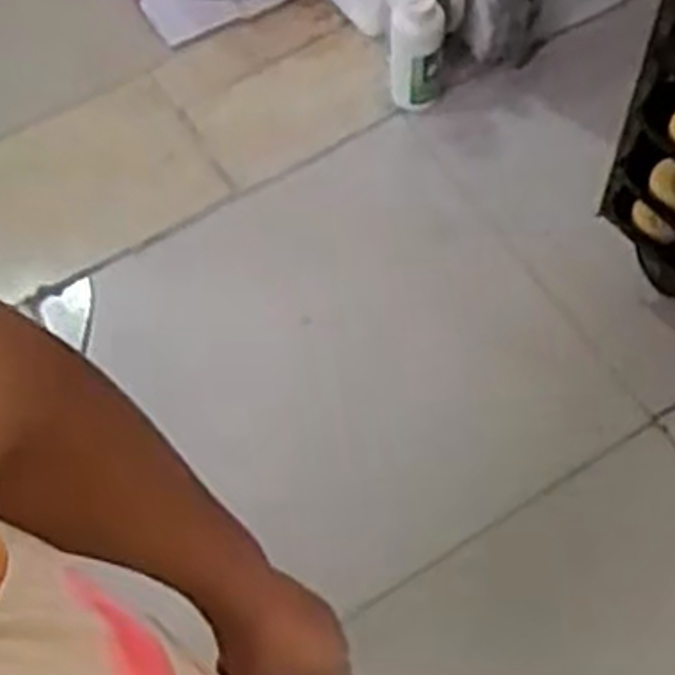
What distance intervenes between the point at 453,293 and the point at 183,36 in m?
0.614

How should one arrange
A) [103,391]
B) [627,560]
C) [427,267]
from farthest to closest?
[427,267] > [627,560] > [103,391]

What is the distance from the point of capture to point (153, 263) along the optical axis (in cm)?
178.3

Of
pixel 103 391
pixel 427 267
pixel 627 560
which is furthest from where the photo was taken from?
pixel 427 267

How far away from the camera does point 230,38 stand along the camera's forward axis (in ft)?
6.115

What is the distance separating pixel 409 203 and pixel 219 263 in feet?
0.938

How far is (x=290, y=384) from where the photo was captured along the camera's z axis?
170.8cm

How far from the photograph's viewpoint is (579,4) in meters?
1.836

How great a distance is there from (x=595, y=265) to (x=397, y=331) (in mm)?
285

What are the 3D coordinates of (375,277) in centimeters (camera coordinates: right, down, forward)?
(5.3, -8.3, 172.7)

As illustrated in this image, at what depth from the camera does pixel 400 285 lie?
1.720 metres

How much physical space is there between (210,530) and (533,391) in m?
1.103

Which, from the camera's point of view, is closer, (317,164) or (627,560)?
(627,560)

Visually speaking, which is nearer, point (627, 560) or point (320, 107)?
point (627, 560)

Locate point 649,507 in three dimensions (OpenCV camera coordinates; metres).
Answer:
(0.394, 0.214, 1.566)

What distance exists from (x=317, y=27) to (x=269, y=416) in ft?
1.968

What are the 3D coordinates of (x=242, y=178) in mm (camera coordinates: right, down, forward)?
(-135, -227, 1772)

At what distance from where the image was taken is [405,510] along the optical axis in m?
1.620

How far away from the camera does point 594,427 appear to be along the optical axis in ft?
5.293

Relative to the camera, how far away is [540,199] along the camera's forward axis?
168.4cm

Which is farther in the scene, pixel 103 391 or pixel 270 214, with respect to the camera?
pixel 270 214

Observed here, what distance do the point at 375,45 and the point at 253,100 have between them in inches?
7.84

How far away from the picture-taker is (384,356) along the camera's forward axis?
171.3 centimetres
